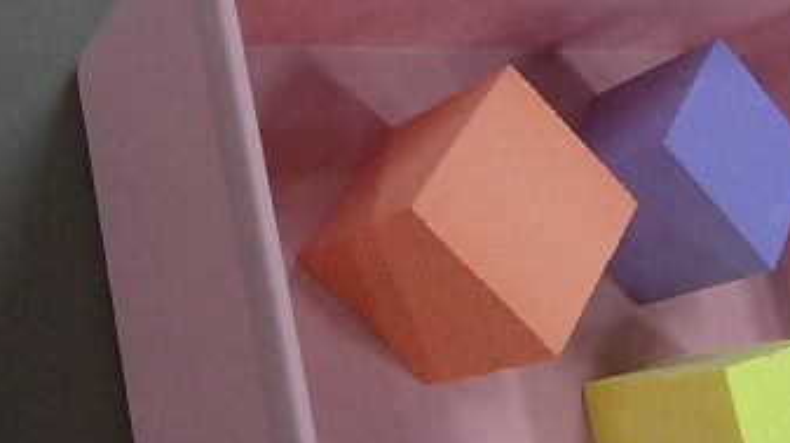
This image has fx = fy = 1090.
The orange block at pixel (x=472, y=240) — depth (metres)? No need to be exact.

About 0.29 m from the camera.

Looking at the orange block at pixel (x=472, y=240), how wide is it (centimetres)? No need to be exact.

It measures about 8 cm.

